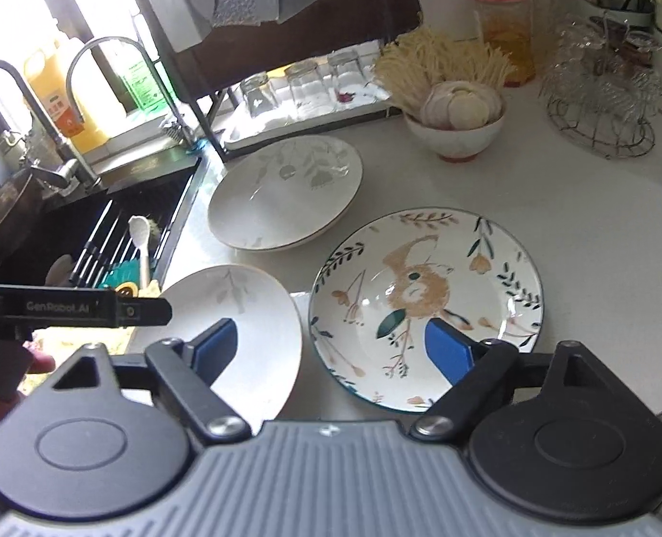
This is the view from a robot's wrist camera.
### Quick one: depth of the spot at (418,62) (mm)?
335

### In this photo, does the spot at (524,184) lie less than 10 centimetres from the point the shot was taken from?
No

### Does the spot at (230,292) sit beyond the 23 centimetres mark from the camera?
Yes

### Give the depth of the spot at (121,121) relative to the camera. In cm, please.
69.6

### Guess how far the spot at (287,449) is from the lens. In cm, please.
5.2

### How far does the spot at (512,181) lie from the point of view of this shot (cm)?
34.4

